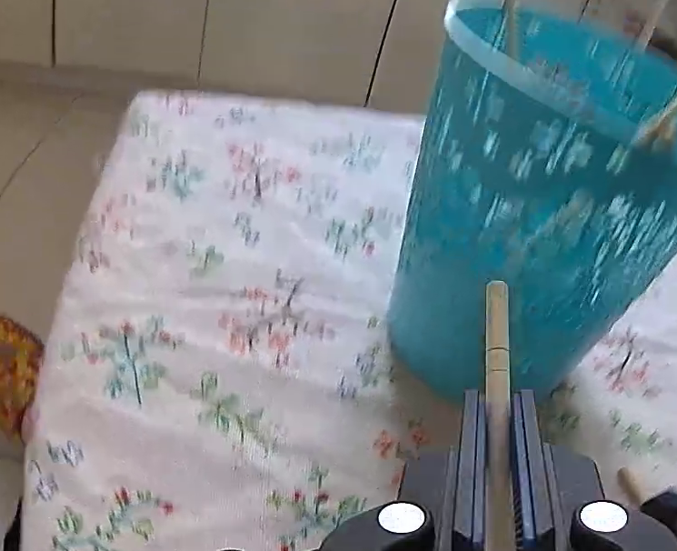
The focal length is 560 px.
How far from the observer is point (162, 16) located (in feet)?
3.38

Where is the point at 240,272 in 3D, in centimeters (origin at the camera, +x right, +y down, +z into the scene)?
(-5.2, -0.2, 29.2)

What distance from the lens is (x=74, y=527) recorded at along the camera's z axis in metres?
0.18

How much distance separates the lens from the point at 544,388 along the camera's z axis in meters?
0.25

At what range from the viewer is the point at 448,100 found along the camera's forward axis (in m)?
0.19

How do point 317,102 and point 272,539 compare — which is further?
point 317,102

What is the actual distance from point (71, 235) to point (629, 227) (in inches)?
35.53

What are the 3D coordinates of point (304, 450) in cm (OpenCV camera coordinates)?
(-1.6, 7.2, 22.7)

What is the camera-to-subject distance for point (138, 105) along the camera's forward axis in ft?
1.26

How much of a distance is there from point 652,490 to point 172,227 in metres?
0.29

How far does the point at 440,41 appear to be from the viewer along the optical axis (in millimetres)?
1046

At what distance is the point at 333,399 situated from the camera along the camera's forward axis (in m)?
0.25

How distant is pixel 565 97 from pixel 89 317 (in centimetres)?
22.5

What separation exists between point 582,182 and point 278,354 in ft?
0.52

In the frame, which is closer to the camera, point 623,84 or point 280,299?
point 623,84

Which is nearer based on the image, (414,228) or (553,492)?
(553,492)

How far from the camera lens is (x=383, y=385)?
26.0 centimetres

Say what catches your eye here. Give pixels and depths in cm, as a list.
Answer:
- perforated teal basket (546, 212): 17.2 cm
- chopstick (494, 348): 13.6 cm
